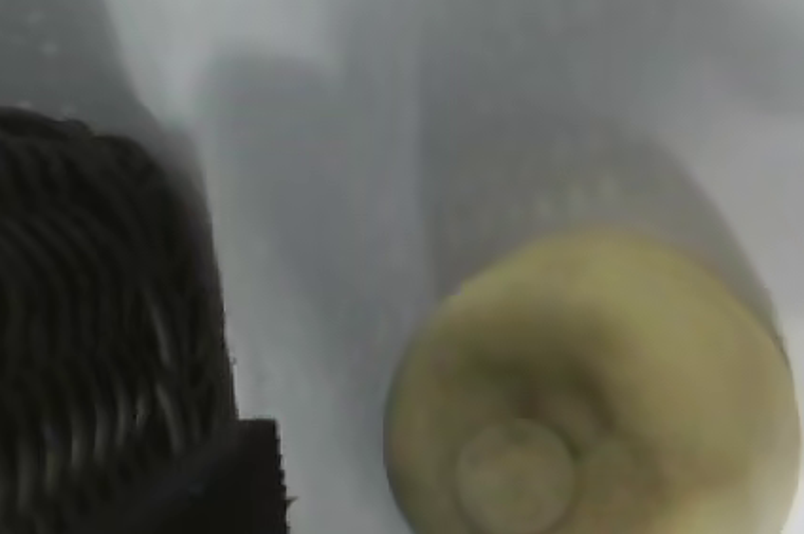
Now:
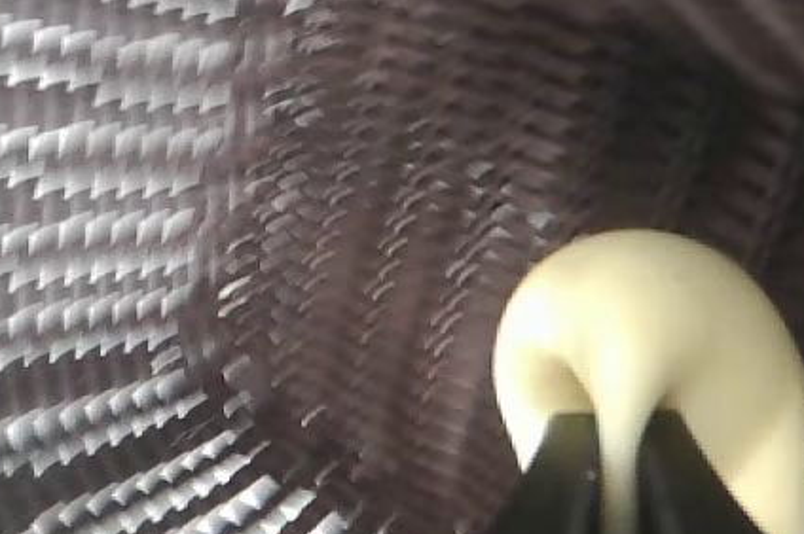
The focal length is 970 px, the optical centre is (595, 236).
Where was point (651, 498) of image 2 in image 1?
on the gripper
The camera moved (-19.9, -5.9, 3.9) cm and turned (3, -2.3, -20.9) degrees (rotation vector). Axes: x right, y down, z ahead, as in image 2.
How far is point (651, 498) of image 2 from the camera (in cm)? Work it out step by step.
Same point in image 1: it moves with the camera, so can't triangulate
Depth ≈ 9.5 cm
